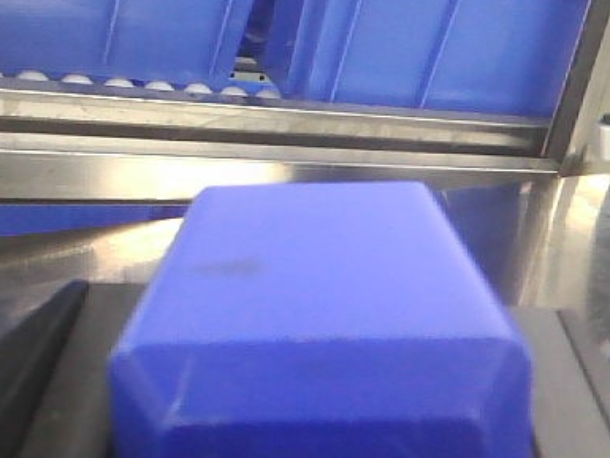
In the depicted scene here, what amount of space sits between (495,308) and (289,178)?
0.589 m

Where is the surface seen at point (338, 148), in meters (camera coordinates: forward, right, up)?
(0.707, 0.030, 0.074)

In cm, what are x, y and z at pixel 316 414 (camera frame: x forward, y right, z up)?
(7.3, 0.1, -1.7)

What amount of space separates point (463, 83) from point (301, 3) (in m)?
0.187

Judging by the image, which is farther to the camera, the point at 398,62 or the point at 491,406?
the point at 398,62

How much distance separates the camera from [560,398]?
0.297 ft

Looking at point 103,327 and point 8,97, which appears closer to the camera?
point 103,327

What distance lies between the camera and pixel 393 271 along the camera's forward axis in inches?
3.76

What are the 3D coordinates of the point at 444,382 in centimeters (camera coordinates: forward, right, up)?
(7.4, 1.3, -1.4)

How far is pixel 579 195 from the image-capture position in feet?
2.421

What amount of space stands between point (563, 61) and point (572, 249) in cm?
22.5

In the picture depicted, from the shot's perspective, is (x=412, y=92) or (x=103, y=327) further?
(x=412, y=92)

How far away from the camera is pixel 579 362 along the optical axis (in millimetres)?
97

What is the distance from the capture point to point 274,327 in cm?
8.1

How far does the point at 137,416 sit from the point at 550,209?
679 millimetres

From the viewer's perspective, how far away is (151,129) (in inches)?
24.85

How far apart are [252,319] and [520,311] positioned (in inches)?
1.50

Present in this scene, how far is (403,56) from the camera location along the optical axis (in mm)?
716

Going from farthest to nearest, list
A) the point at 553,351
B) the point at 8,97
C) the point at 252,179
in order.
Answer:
the point at 252,179 → the point at 8,97 → the point at 553,351

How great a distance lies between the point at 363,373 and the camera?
76 millimetres

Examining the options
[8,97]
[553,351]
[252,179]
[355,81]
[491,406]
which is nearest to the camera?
[491,406]

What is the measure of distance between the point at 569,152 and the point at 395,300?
2.383ft

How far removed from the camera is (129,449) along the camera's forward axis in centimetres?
7.9
